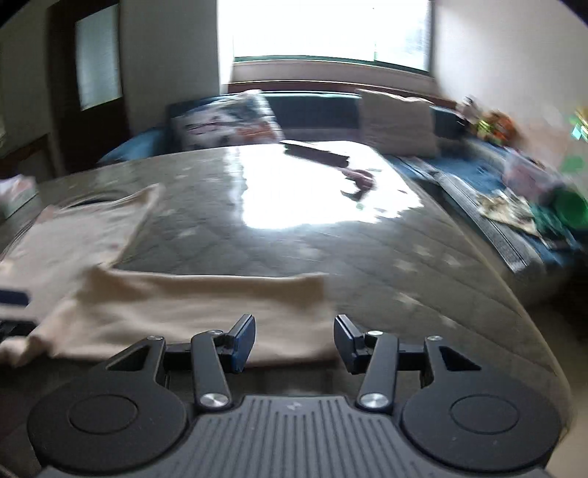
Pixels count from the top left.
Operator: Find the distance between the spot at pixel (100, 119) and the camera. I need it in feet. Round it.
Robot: ~6ft
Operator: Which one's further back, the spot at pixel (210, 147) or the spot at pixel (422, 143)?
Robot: the spot at pixel (422, 143)
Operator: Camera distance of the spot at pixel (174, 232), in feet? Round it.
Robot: ~1ft
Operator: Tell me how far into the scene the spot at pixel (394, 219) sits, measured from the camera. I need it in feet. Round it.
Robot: ~1ft
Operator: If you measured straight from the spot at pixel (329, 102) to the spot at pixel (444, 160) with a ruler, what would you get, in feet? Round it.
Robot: ~3ft
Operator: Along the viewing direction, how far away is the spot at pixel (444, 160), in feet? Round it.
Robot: ~5ft
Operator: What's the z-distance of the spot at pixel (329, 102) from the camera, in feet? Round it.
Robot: ~5ft
